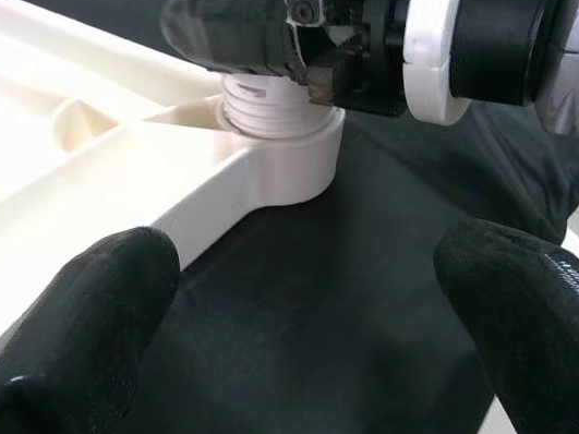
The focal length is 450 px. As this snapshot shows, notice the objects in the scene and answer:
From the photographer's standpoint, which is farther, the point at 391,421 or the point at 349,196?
the point at 349,196

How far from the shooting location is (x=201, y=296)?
0.516 feet

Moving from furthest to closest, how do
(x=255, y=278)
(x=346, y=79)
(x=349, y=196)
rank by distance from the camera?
(x=349, y=196)
(x=255, y=278)
(x=346, y=79)

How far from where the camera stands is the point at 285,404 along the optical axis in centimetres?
13.1

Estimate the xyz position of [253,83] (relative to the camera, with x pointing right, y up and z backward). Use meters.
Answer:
(-0.012, 0.045, -0.151)

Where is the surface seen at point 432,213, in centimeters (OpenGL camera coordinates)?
(6.2, 0.2, -19.7)

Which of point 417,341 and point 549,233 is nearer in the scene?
point 417,341

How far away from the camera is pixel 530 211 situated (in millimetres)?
200

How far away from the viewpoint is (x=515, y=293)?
2.93 inches

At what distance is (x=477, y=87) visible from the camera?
4.52 inches

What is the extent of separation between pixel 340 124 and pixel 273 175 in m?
0.03

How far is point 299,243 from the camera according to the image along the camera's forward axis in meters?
0.18

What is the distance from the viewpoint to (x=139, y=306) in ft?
0.25

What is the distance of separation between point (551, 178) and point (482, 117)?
49 mm

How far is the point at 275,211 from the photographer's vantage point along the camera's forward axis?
0.628ft

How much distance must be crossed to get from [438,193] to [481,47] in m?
0.10

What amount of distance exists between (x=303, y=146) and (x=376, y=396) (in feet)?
0.30

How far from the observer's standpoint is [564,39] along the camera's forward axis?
0.10 metres

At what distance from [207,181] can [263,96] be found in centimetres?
3.6

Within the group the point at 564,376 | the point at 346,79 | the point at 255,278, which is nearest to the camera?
the point at 564,376

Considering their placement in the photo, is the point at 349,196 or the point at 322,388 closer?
the point at 322,388

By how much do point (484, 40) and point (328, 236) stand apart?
95mm

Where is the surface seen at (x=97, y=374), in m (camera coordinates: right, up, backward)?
(-0.028, -0.023, -0.062)
